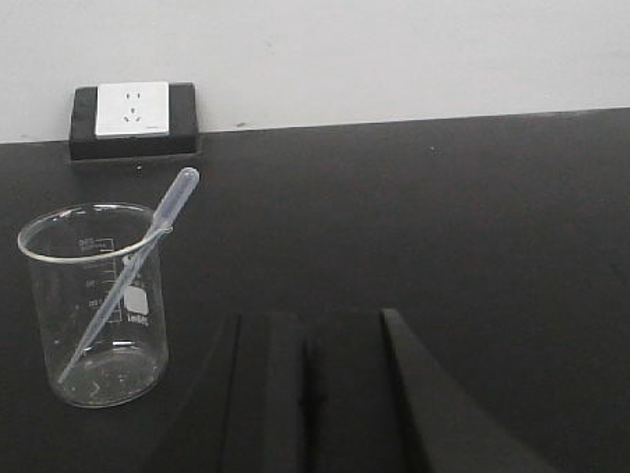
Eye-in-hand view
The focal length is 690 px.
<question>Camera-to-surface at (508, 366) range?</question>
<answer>424 millimetres</answer>
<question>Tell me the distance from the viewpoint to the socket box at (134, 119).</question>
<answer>825 millimetres</answer>
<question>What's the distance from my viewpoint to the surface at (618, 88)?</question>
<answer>957 millimetres</answer>
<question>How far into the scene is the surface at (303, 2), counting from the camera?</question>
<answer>854 millimetres</answer>
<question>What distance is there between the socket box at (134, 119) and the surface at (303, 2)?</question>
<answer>260 millimetres</answer>
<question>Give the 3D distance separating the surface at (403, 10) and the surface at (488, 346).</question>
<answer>566 millimetres</answer>
